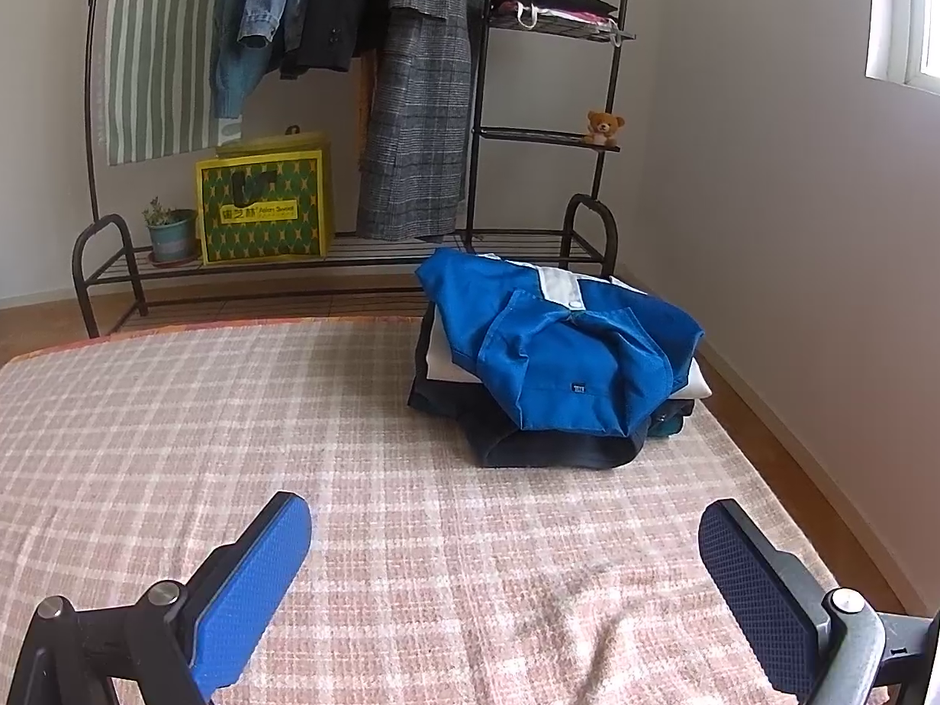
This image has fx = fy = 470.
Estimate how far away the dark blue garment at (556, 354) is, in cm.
47.9
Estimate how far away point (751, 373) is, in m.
1.178
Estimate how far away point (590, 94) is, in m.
1.390
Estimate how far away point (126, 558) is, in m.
0.287
